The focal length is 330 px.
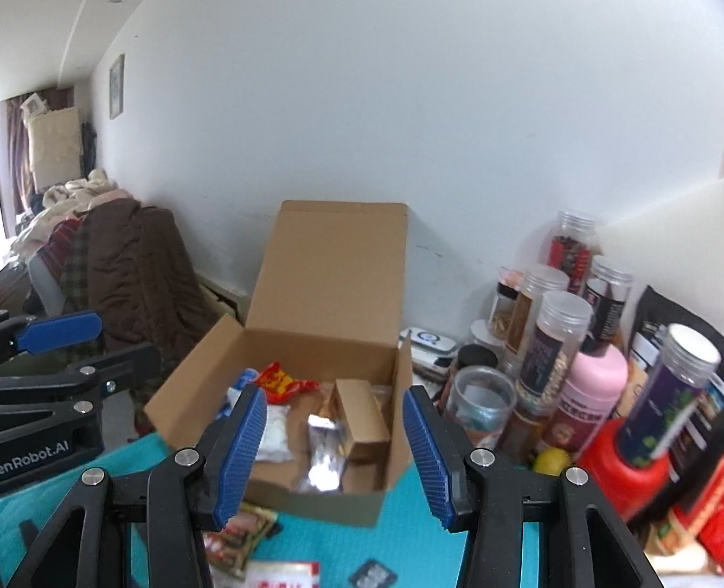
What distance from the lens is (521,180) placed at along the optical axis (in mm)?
425

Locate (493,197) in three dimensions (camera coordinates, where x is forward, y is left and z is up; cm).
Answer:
(46.2, -19.9, 14.5)

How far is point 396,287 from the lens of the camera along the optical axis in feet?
1.637

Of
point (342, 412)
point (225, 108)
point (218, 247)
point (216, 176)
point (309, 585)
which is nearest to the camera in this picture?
point (309, 585)

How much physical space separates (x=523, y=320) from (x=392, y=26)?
0.508 meters

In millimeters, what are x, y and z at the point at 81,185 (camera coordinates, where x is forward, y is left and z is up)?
(1564, 1861, 757)

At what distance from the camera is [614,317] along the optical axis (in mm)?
303

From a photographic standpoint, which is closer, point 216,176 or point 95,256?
point 95,256

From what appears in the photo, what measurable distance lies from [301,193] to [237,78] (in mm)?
389

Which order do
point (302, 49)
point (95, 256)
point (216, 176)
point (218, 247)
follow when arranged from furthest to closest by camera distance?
1. point (218, 247)
2. point (216, 176)
3. point (95, 256)
4. point (302, 49)

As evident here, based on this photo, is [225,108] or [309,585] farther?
[225,108]

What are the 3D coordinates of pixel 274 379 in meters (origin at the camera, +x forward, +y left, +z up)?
(0.456, 0.125, -0.122)

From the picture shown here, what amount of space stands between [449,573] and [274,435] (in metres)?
0.259

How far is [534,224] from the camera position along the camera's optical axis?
0.436m

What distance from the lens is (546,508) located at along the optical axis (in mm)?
63

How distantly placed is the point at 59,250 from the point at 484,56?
3.223 ft

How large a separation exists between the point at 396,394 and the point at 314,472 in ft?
0.444

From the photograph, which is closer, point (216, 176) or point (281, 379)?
point (281, 379)

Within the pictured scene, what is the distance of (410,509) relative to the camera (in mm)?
322

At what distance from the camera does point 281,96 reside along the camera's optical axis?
633 millimetres

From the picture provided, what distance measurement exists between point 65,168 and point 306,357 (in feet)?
9.344

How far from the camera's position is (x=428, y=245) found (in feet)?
1.832

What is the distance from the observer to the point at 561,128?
1.178ft
